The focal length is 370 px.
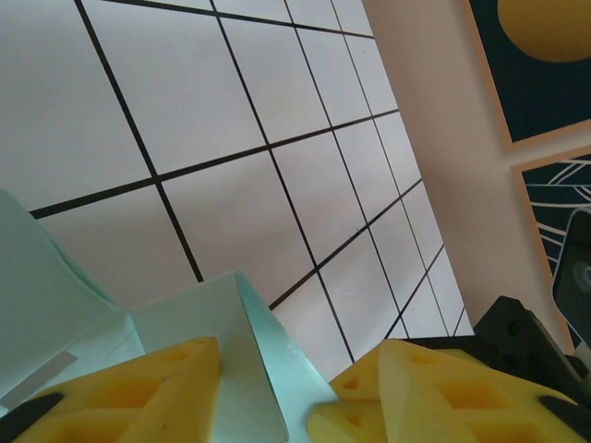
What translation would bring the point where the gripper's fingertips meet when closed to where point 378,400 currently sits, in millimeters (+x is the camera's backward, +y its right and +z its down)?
(-27, 27, 25)

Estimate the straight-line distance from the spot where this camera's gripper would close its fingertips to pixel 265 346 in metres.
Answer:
0.015

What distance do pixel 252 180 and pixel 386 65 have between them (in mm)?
388

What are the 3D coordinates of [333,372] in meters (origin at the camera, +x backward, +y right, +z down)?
(-0.276, 0.030, 0.113)

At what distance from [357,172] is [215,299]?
0.295 m

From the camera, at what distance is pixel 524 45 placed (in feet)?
1.483

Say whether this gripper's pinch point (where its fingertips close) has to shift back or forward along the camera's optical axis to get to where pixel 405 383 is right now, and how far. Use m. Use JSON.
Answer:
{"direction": "back", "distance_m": 0.019}

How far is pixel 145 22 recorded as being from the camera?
0.690ft

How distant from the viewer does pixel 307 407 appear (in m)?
0.122

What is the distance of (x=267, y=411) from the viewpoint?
0.301 feet

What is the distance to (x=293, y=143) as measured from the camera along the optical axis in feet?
0.970

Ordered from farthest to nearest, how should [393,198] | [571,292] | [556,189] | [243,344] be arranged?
[556,189] > [393,198] > [571,292] > [243,344]

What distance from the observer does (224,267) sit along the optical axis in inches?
8.59

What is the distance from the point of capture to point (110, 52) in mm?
190

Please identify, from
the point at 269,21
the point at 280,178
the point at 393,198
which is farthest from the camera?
the point at 393,198

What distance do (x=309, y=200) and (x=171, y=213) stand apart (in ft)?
0.417

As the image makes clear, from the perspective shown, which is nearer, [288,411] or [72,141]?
[288,411]

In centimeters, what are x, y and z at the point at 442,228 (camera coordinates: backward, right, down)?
(-56.4, 23.1, 0.8)

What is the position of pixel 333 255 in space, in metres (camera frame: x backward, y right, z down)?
(-0.308, 0.034, 0.027)

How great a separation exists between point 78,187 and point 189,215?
0.193ft

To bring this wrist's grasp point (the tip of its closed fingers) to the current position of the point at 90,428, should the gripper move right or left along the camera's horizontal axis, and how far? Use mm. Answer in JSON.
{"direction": "left", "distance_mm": 35}

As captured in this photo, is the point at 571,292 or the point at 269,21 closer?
the point at 571,292

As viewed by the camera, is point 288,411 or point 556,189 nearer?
point 288,411

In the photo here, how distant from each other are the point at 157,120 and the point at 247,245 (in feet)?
0.300

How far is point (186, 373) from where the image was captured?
7.2 cm

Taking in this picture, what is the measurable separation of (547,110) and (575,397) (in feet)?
1.488

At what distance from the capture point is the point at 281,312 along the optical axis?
0.809 feet
